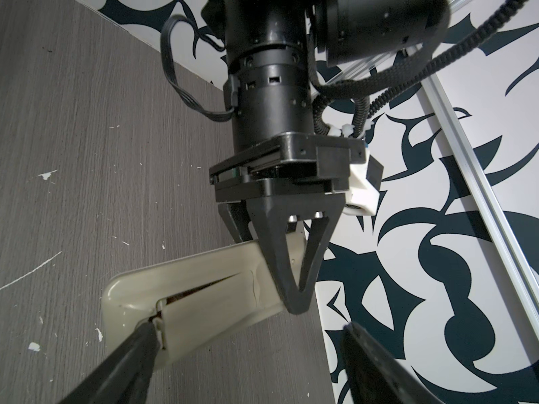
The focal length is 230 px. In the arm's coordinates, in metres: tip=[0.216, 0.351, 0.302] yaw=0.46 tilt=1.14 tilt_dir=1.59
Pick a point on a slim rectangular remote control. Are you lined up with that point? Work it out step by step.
Slim rectangular remote control: at (208, 297)
Where the gripper would land, going straight down: (196, 334)
Error right in the picture: about 0.003 m
Error up in the picture: about 0.017 m
Picture right, in the arm's axes = (cos(yaw), sin(yaw)) = (cos(0.46), sin(0.46)) = (0.896, 0.444)
Picture up, in the arm's axes = (-sin(yaw), cos(yaw)) = (-0.444, 0.896)
Move = error right * picture right + error up * picture up = 0.003 * (0.896, 0.444) + 0.017 * (-0.444, 0.896) = (-0.005, 0.017) m
Goal = tip + move = (0.216, 0.351) + (-0.005, 0.017) = (0.211, 0.368) m
Distance to move = sqrt((-0.005)^2 + 0.017^2) = 0.018 m
Lined up (within 0.02 m)? 0.018 < 0.02, so yes
